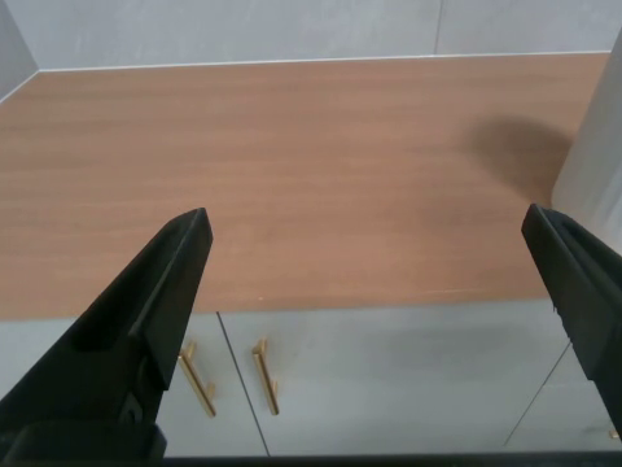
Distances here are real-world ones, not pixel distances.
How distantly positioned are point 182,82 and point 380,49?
38.4 cm

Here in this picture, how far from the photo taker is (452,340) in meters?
0.462

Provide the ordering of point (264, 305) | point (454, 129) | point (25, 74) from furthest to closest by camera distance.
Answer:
1. point (25, 74)
2. point (454, 129)
3. point (264, 305)

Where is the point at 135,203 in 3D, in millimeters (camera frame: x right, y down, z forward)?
(-214, -37, 528)

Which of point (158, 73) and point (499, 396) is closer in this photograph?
point (499, 396)

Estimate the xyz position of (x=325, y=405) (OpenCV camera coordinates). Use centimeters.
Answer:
(2.1, 24.3, 59.1)

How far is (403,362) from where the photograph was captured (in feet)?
1.638

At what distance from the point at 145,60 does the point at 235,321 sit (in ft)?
2.128

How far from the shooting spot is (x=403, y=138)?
2.006ft

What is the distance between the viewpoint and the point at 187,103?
2.371 ft

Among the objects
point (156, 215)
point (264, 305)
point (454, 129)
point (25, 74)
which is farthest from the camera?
point (25, 74)

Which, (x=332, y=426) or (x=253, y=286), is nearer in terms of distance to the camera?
(x=253, y=286)

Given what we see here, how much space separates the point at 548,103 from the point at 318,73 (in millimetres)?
411

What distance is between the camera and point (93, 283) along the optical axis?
436mm

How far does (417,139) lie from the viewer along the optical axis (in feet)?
1.991

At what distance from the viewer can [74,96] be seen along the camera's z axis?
29.93 inches

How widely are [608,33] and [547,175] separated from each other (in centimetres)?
51.2

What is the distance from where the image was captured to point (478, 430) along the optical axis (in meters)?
0.699

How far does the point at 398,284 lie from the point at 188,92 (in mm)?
542

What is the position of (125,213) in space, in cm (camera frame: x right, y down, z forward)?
(-22.1, -2.4, 51.4)

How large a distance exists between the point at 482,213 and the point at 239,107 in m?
0.430

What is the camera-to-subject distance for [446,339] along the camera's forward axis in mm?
458

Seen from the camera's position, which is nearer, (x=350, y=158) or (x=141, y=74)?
(x=350, y=158)
